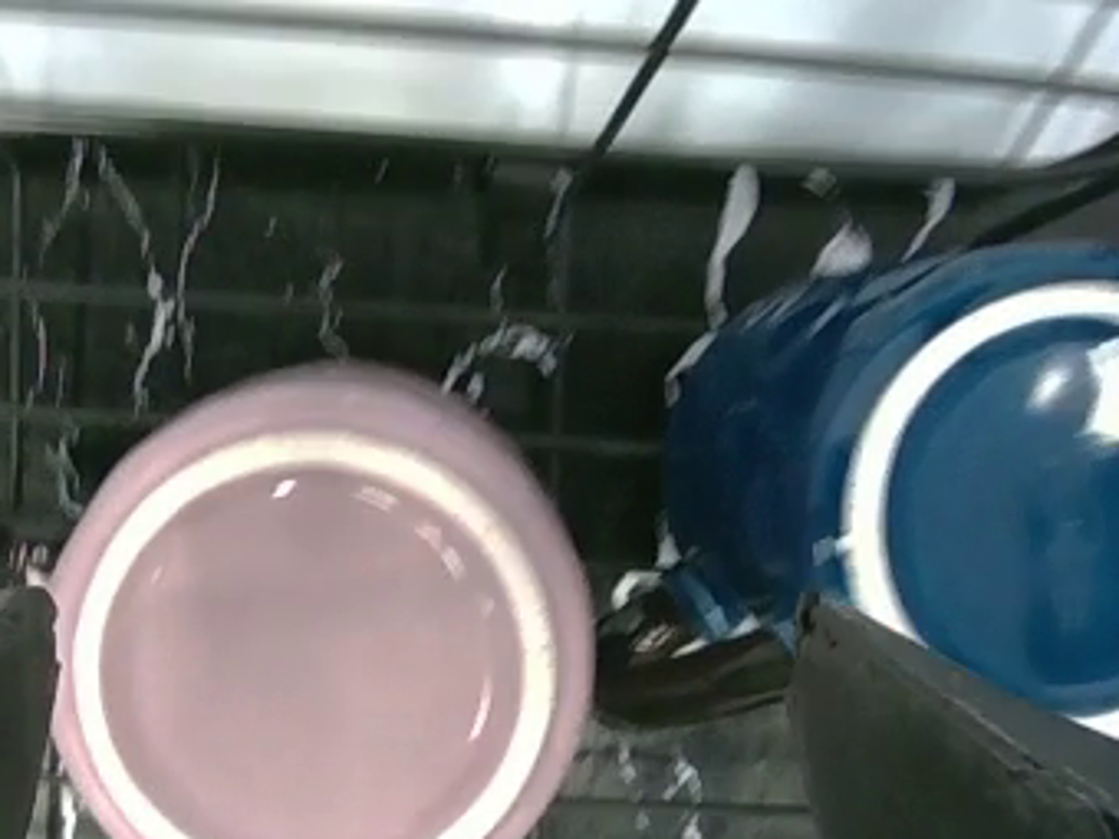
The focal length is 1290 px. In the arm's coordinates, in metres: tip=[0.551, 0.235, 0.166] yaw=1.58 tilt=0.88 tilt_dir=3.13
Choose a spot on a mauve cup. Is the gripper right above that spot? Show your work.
Mauve cup: at (324, 597)
Going straight down, the gripper lands at: (409, 597)
Offset right in the image: about -0.013 m
Offset up in the image: about 0.000 m
Image right, in the arm's axes = (cos(yaw), sin(yaw)) = (cos(1.58), sin(1.58)) = (-0.009, 1.000)
Image up, in the arm's axes = (-sin(yaw), cos(yaw)) = (-1.000, -0.009)
Move = offset right * image right + offset up * image up = -0.013 * (-0.009, 1.000) + 0.000 * (-1.000, -0.009) = (0.000, -0.013) m
Goal = tip + move = (0.551, 0.235) + (0.000, -0.013) = (0.551, 0.222) m
Length of the move = sqrt(0.000^2 + (-0.013)^2) = 0.013 m
Lined up (within 0.02 m)? 0.013 < 0.02, so yes
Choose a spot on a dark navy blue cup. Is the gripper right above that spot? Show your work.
Dark navy blue cup: at (1018, 449)
Going straight down, the gripper lands at: (409, 597)
Offset right in the image: about 0.091 m
Offset up in the image: about 0.021 m
Image right, in the arm's axes = (cos(yaw), sin(yaw)) = (cos(1.58), sin(1.58)) = (-0.009, 1.000)
Image up, in the arm's axes = (-sin(yaw), cos(yaw)) = (-1.000, -0.009)
Move = offset right * image right + offset up * image up = 0.091 * (-0.009, 1.000) + 0.021 * (-1.000, -0.009) = (-0.022, 0.091) m
Goal = tip + move = (0.551, 0.235) + (-0.022, 0.091) = (0.529, 0.326) m
Length of the move = sqrt((-0.022)^2 + 0.091^2) = 0.094 m
Lined up (within 0.02 m)? 0.094 >= 0.02, so no
